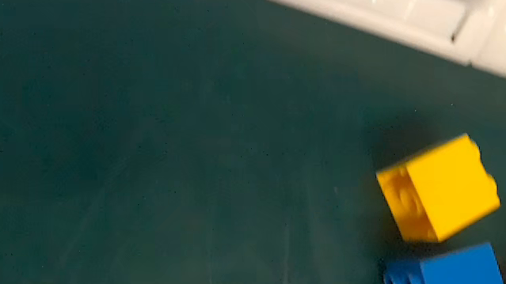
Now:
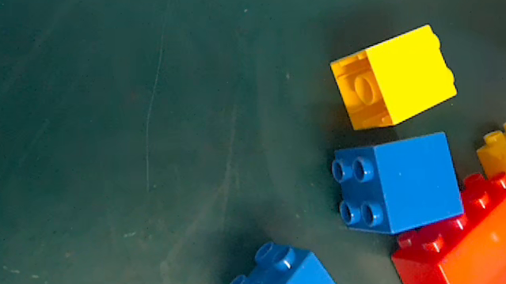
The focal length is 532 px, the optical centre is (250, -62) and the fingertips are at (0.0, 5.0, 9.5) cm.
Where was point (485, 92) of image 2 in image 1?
out of view
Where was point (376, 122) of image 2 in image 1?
[423, 235]
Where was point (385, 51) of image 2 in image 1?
[425, 167]
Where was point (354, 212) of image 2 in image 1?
out of view
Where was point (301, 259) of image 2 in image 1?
out of view
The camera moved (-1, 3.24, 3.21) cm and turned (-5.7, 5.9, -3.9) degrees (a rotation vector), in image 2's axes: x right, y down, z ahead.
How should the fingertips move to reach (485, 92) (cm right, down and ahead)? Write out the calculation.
In image 1: out of view, so can't triangulate
Depth ≈ 27.7 cm
Right of the camera ≈ 12.3 cm
Down from the camera ≈ 7.5 cm
Offset = (right, down, depth) − fingertips = (12.3, 7.5, 27.7) − (0.0, 5.0, 9.5) = (12.3, 2.5, 18.2) cm
Would the fingertips close on that exact spot? no
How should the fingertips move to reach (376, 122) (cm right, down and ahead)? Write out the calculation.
In image 1: (423, 235)
Lens distortion: small, but non-square pixels can throw off triangulation
Depth ≈ 23.3 cm
Right of the camera ≈ 5.6 cm
Down from the camera ≈ 7.5 cm
Offset = (right, down, depth) − fingertips = (5.6, 7.5, 23.3) − (0.0, 5.0, 9.5) = (5.6, 2.5, 13.8) cm
Would the fingertips close on that exact spot? no
